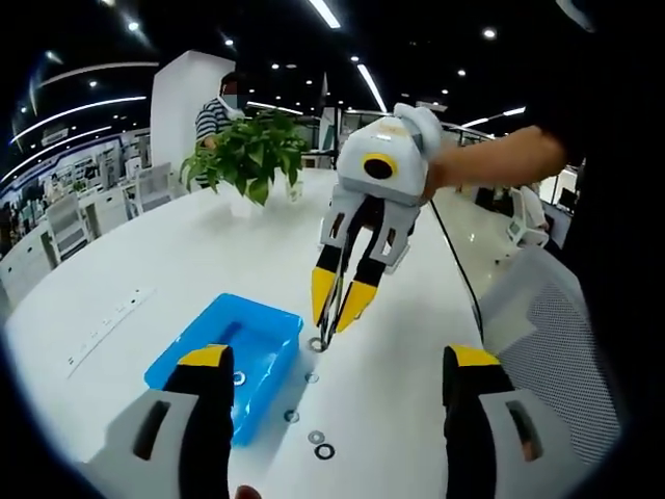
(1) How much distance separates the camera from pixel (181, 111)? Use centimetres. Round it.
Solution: roughly 208 centimetres
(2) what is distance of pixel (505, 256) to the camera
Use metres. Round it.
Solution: roughly 2.24 metres
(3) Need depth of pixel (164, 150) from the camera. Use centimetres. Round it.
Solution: roughly 219 centimetres
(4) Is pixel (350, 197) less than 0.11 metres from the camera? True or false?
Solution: false
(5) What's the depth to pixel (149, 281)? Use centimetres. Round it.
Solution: roughly 33 centimetres
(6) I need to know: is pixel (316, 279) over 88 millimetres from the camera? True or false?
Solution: true
